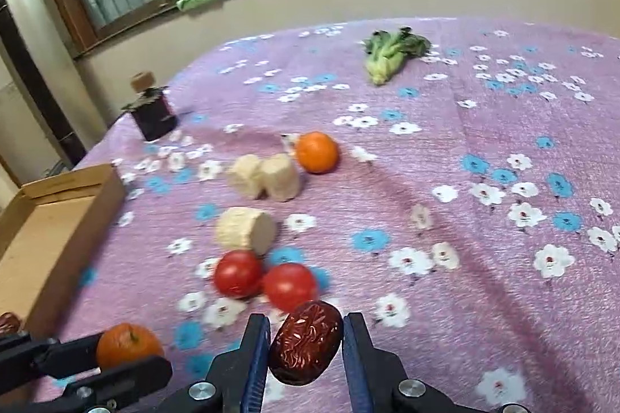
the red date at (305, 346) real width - 2.0 cm
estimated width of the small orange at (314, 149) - 3.4 cm
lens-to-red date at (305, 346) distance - 11.0 cm
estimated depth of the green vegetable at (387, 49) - 39.8 cm
